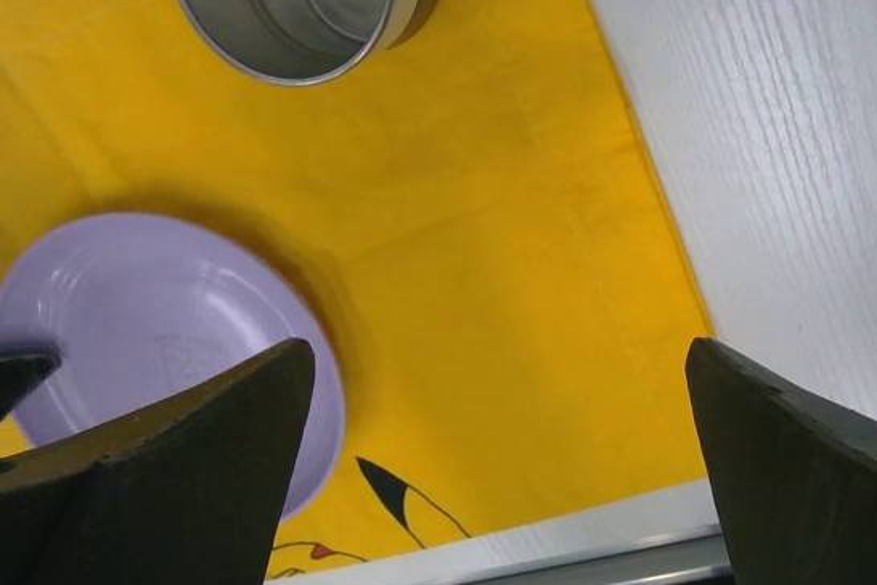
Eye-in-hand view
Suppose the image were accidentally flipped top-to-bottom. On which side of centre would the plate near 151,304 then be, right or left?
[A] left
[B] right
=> A
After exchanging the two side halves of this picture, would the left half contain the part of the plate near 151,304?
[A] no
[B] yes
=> A
